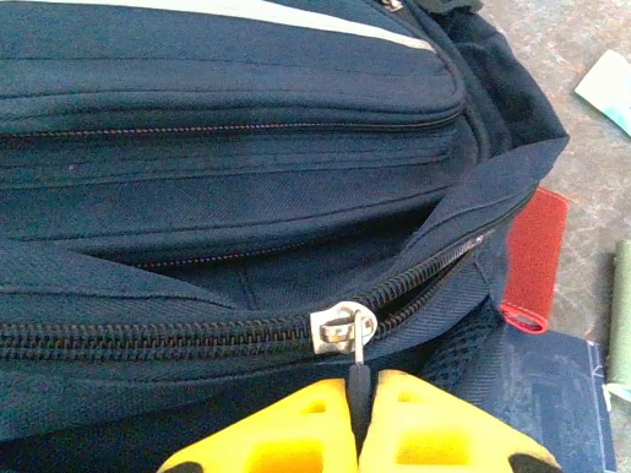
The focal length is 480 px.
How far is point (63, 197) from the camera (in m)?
0.126
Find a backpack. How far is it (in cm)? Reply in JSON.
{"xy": [268, 142], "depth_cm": 16.3}
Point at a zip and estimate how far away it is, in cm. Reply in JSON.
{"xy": [63, 342], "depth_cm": 9.5}
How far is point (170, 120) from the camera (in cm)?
14.5
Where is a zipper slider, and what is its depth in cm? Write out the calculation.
Pixel: (337, 326)
Edge pixels: (310, 322), (372, 335)
Apparent size = √((372 - 310)² + (335 - 322)²) = 63 px
True size ≈ 1.3 cm
Distance = focal length · true size / apparent size = 480 · 1.3 / 63 = 9.9 cm
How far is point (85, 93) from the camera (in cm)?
13.2
